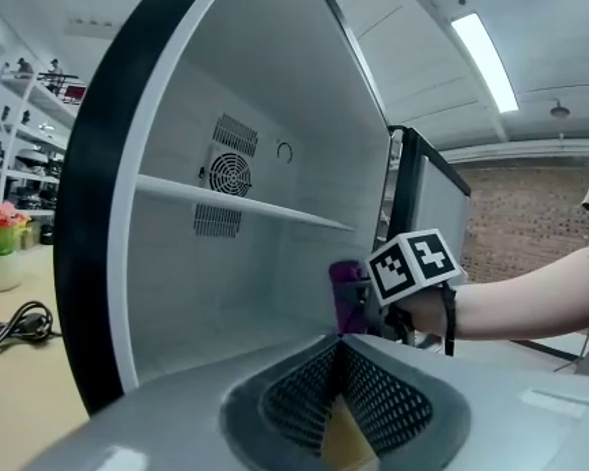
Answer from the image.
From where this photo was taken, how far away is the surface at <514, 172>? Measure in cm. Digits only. 176.0
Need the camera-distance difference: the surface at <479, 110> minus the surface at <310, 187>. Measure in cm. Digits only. 119.6
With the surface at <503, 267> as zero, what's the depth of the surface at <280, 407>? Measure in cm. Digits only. -178.3
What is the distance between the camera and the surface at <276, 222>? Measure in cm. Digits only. 45.8
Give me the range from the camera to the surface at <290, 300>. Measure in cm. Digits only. 45.9
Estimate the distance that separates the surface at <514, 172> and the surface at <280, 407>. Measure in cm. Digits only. 355.9
